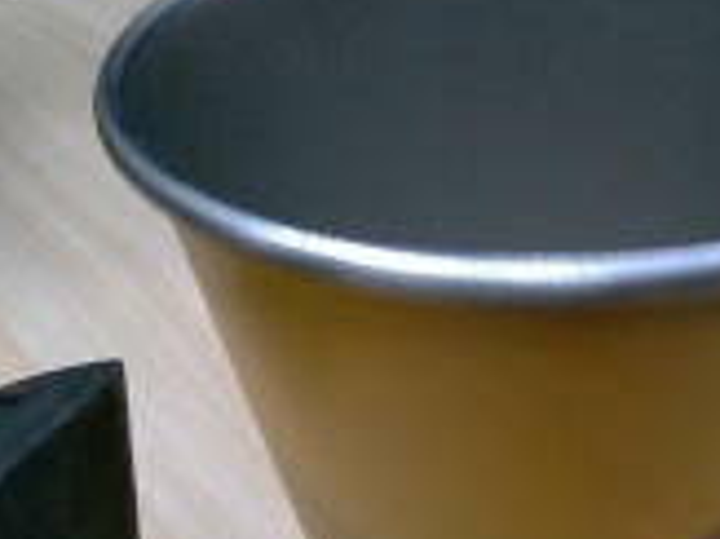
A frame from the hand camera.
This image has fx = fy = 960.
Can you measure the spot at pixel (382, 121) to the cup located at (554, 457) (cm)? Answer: I get 6.8cm.
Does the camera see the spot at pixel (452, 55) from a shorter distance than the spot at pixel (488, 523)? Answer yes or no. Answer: No.
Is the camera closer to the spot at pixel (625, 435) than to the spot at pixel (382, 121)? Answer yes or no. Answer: Yes.
